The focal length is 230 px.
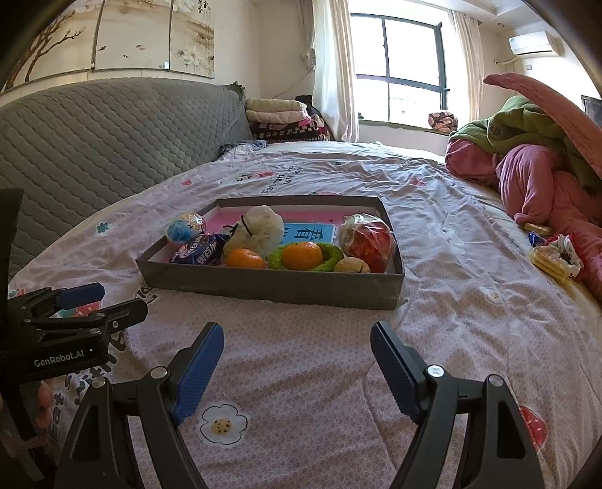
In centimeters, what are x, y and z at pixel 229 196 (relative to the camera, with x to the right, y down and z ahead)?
(-16.2, -15.6, 50.4)

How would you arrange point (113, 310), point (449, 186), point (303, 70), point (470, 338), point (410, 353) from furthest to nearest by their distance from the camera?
point (303, 70) > point (449, 186) > point (470, 338) > point (113, 310) > point (410, 353)

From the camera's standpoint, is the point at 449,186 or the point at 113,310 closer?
the point at 113,310

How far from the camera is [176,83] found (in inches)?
32.87

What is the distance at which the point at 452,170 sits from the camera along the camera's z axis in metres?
0.716

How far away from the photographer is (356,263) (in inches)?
7.71

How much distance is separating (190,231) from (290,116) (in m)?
1.795

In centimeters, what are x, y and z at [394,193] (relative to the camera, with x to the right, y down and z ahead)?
(21.7, -16.0, 47.9)

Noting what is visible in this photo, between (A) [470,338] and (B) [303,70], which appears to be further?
(B) [303,70]

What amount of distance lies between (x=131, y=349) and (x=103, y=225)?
0.461 m

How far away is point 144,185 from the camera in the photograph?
76.1cm

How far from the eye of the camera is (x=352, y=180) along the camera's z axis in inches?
22.26

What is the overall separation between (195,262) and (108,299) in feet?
0.441

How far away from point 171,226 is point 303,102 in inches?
105.75

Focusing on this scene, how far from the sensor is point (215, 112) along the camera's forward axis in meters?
1.195

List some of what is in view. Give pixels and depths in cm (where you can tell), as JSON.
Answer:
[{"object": "blue card", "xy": [308, 233], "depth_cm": 32.6}, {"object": "window", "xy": [402, 75]}, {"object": "wall air conditioner", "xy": [534, 44]}, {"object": "green ring", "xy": [330, 259]}]

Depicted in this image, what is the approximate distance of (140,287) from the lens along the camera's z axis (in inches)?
9.53

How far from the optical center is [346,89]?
2003 mm
